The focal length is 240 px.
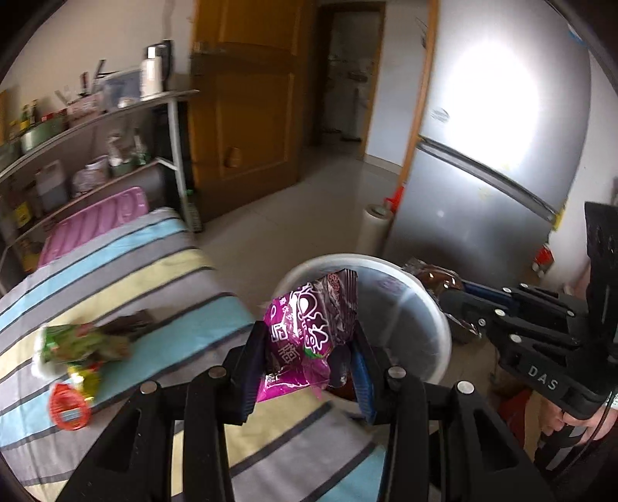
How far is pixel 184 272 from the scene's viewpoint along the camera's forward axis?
0.262 m

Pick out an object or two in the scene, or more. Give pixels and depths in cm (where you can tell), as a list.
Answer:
- round white plastic bin (432,305)
- shiny purple snack bag (309,332): 9.7 cm

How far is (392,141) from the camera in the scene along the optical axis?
209.1 centimetres

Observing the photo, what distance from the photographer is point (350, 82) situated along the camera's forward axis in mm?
2689

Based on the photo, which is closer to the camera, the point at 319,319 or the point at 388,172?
the point at 319,319

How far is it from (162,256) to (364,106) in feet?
12.316

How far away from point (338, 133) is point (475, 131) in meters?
2.888

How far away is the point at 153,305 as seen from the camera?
22.1 centimetres

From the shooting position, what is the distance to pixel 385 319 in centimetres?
39.8

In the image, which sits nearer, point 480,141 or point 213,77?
point 480,141

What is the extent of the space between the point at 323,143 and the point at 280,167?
168.4 cm

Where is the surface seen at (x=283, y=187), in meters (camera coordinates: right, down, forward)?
(-0.152, -0.546, 1.589)

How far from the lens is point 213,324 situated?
0.216 meters

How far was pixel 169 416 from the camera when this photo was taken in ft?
0.203

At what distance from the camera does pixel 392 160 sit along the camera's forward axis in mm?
2220

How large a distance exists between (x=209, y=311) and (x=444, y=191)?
0.661m

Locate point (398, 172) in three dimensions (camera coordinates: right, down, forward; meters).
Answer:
(0.964, -0.973, 2.219)

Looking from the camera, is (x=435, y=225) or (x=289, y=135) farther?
(x=289, y=135)
